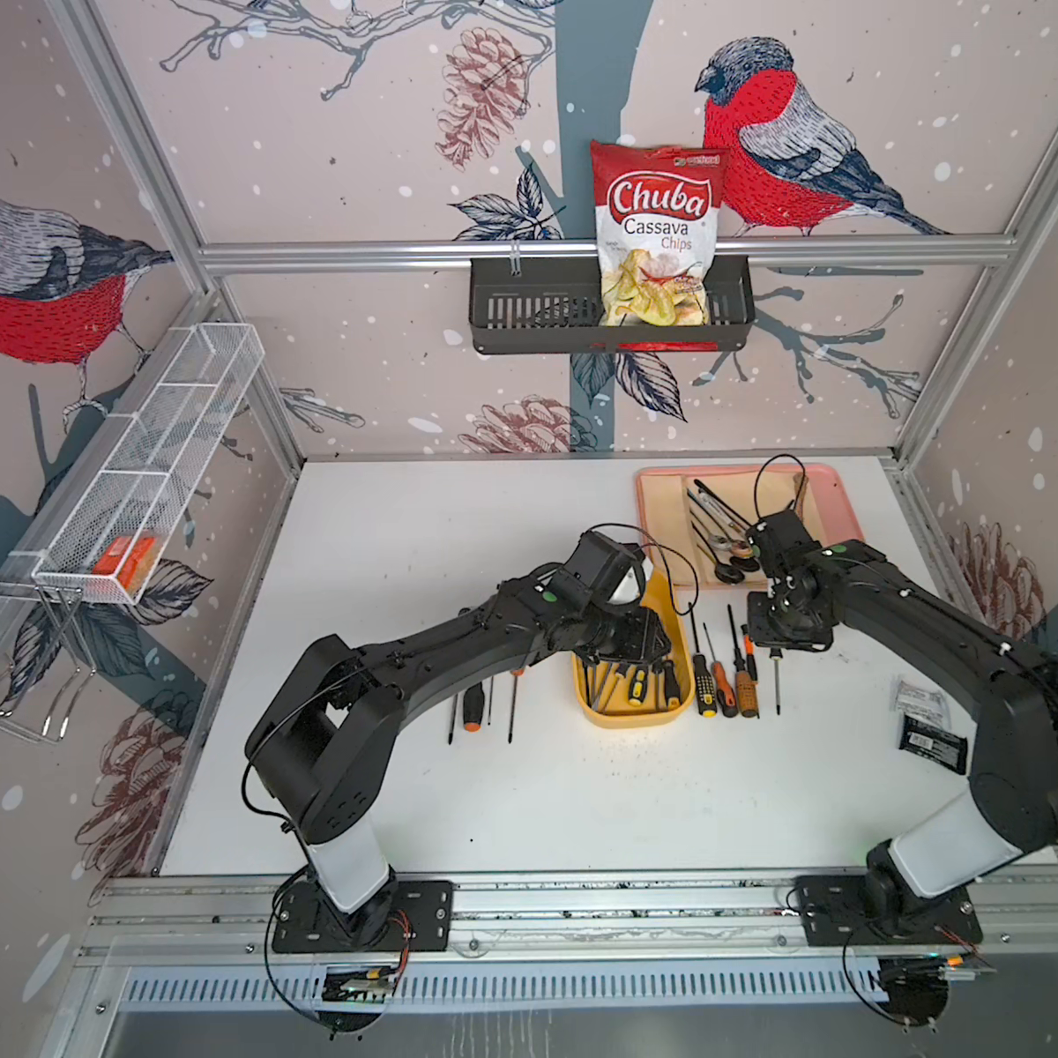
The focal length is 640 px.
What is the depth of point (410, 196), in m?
0.92
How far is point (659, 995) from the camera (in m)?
0.70
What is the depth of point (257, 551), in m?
1.15
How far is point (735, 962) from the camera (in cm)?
72.6
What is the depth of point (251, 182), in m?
0.88
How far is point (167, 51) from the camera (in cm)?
76.9
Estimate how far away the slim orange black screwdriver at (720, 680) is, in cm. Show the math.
Real size ≈ 11.7 cm
Edges: (707, 642), (732, 717)
Apparent size = √((732 - 707)² + (717 - 642)²) = 79 px
Depth = focal length × real size / apparent size = 640 × 11.7 / 79 = 94.8 cm
